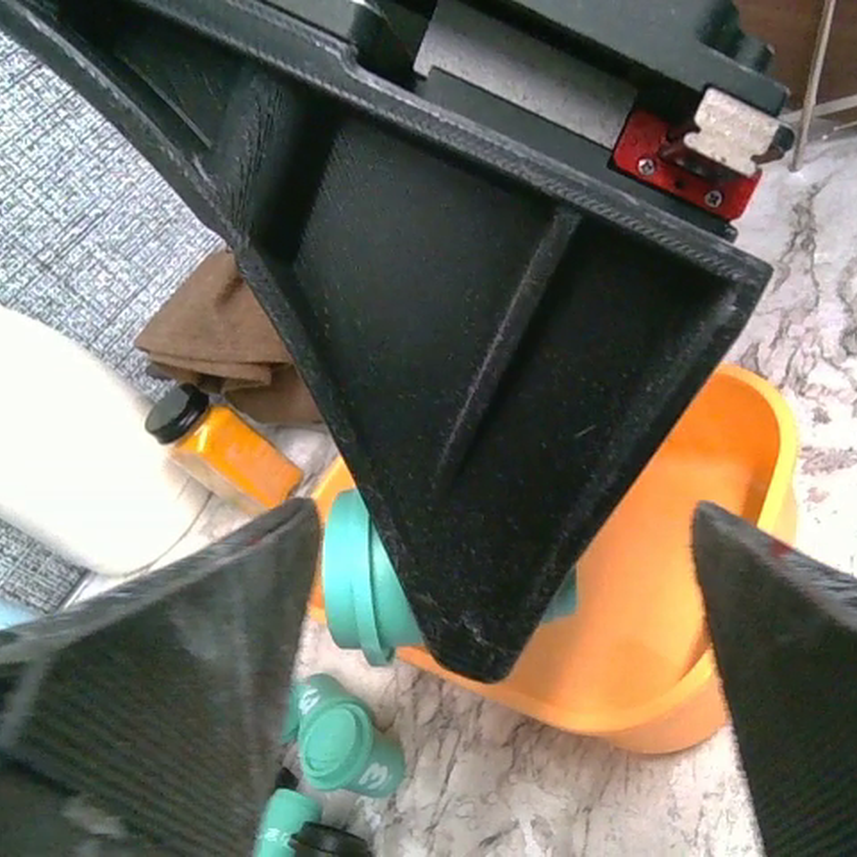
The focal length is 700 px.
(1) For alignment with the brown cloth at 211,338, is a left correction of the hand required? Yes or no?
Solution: Yes.
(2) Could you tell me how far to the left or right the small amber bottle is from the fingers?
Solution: 18.7 cm to the left.
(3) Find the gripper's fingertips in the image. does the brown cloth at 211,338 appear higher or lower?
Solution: Higher.
